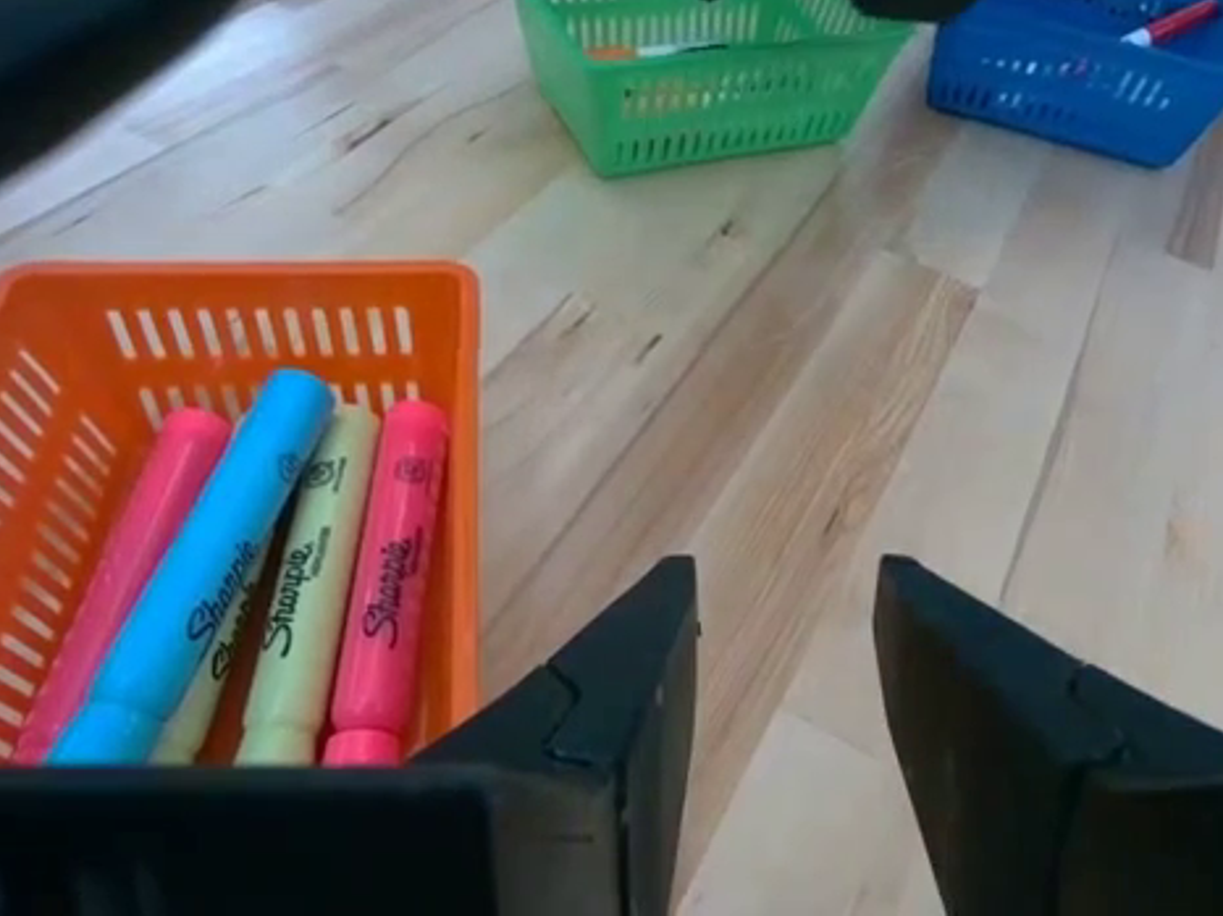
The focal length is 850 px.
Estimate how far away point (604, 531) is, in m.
0.25
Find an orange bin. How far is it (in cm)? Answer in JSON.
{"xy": [106, 342], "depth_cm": 21.7}
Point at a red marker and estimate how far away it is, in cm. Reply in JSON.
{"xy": [1171, 24], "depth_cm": 43.6}
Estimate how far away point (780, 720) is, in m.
0.22
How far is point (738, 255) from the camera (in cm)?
33.6
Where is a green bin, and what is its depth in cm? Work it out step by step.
Position in the image: (765, 93)
Opposite edges: (536, 73), (883, 73)
Size in the image = 883 - 536 = 347 px
True size ≈ 14.9 cm
Distance from the camera = focal length × true size / size in the image = 850 × 14.9 / 347 = 36.5 cm
